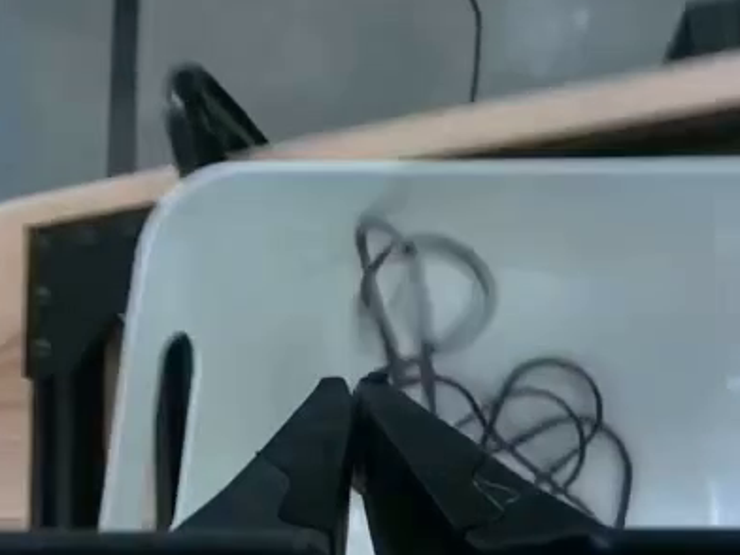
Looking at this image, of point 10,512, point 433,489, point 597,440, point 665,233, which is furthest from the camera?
point 10,512

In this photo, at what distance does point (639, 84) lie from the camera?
0.202m

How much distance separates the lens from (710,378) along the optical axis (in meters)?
0.187

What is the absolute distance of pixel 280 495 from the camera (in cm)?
6.3

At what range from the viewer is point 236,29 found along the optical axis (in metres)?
1.236

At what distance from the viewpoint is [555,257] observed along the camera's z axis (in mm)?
192

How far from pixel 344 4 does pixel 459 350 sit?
1130mm

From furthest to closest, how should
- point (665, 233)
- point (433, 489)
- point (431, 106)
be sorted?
point (431, 106)
point (665, 233)
point (433, 489)

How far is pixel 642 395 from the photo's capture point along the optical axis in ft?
0.620

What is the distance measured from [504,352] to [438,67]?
1.004 meters

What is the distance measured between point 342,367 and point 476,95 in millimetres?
975

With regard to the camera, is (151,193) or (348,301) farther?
(151,193)

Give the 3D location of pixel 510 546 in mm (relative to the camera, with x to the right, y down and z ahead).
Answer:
(11, 21, 47)

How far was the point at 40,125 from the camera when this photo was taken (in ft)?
4.328

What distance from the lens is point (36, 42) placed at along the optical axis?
1367 mm

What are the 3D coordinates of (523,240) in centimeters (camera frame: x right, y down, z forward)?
(4.3, -1.0, 18.1)

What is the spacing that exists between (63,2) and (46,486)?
149.9cm

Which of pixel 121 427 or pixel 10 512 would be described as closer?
pixel 121 427

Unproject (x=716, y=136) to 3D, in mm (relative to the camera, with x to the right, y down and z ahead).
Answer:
(100, -41, 192)

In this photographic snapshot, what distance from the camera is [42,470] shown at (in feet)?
0.667

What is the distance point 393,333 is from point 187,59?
4.012 feet

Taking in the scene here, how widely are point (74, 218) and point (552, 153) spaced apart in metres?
0.174

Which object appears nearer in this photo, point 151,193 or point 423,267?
point 423,267
